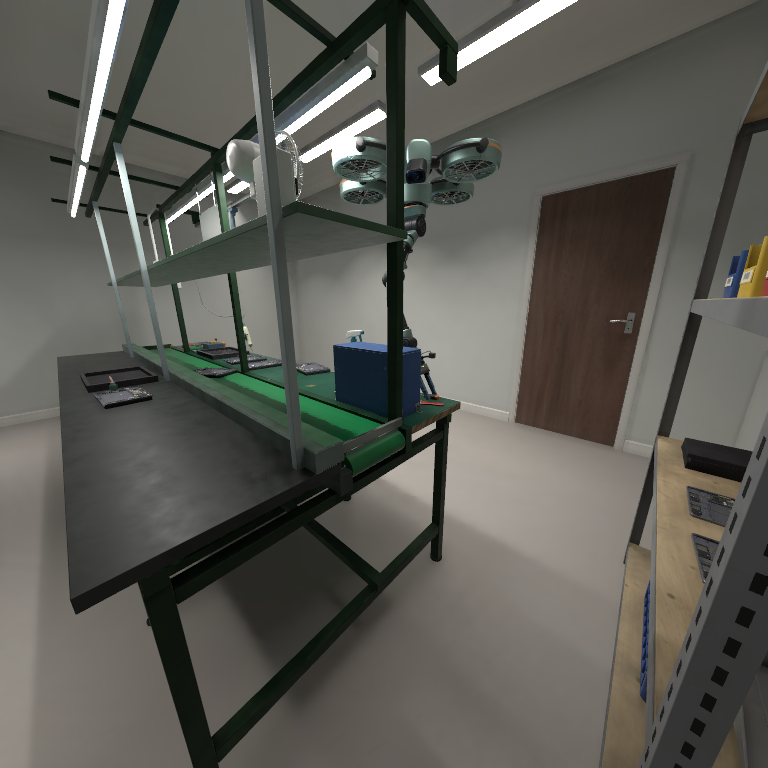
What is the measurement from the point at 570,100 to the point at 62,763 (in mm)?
4035

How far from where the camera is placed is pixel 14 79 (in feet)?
6.698

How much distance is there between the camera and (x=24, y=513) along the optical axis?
1690 millimetres

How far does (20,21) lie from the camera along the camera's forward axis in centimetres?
162.7

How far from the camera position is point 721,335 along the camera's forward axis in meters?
1.873

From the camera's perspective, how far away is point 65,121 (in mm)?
2510

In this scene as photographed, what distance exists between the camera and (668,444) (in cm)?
110.9

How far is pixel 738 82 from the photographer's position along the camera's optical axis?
1641 mm

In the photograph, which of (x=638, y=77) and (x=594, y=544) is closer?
(x=594, y=544)

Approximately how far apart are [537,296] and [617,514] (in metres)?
1.750

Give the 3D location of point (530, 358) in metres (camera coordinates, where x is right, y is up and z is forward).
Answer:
(1.352, 0.235, 2.680)

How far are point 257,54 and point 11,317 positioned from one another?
4.153m

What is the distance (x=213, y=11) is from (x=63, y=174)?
2.671 meters

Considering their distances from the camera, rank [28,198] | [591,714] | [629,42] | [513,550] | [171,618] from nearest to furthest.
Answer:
1. [171,618]
2. [591,714]
3. [513,550]
4. [629,42]
5. [28,198]

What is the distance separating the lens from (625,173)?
6.592 ft

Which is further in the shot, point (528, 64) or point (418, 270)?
point (418, 270)

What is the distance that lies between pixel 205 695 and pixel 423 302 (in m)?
3.244

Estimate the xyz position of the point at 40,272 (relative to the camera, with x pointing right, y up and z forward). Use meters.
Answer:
(-3.464, 1.125, 2.929)

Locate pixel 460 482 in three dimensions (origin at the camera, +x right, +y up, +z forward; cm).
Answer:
(51.3, -66.0, 194.7)

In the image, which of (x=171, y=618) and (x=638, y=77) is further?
(x=638, y=77)

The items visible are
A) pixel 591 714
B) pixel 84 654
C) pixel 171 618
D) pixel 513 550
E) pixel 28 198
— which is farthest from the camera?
pixel 28 198

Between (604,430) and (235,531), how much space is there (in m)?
2.737

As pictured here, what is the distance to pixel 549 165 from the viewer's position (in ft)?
7.528
